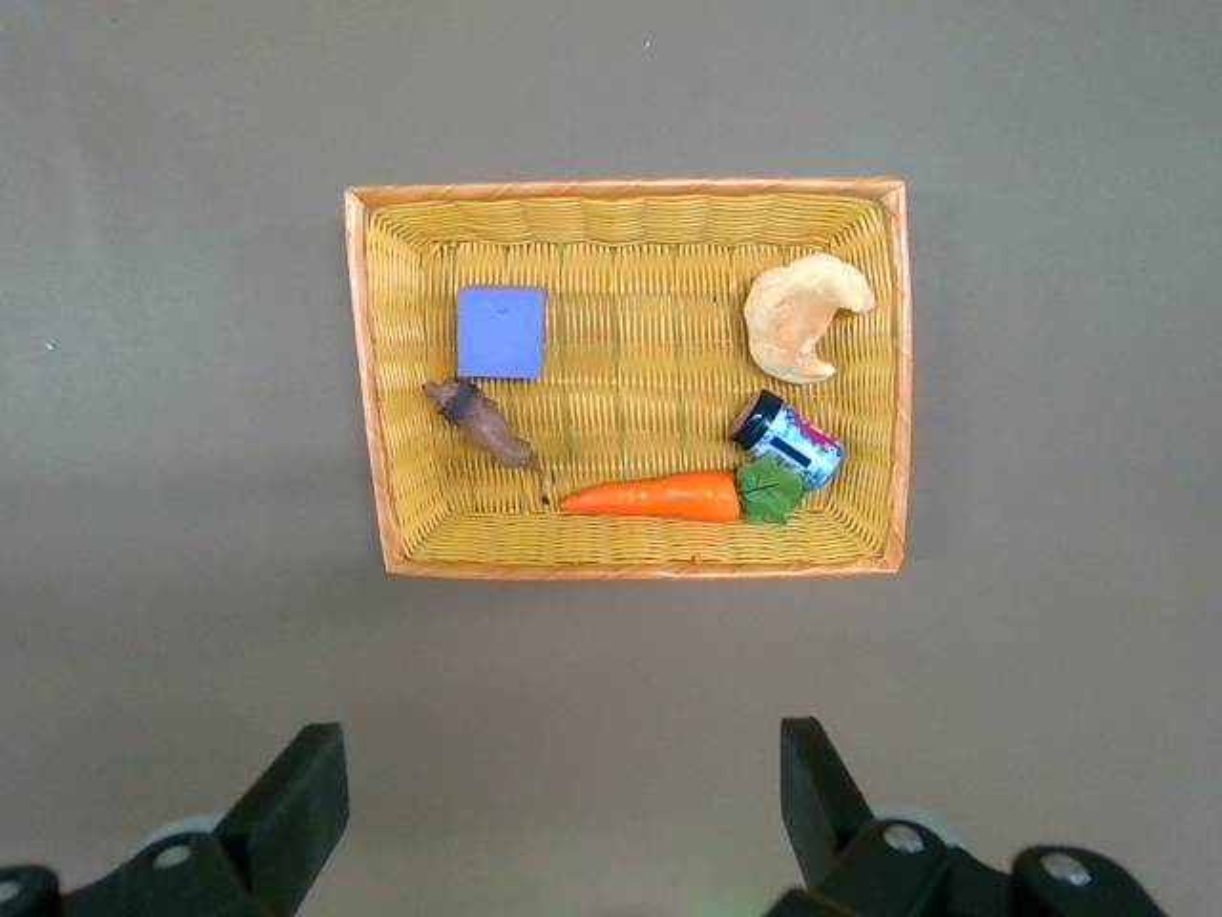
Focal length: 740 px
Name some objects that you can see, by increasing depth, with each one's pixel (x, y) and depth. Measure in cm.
blue square block: [499, 329]; 53.0 cm
croissant: [789, 308]; 53.2 cm
blue bottle: [768, 425]; 55.2 cm
orange carrot: [707, 495]; 57.5 cm
yellow wicker basket: [648, 369]; 58.7 cm

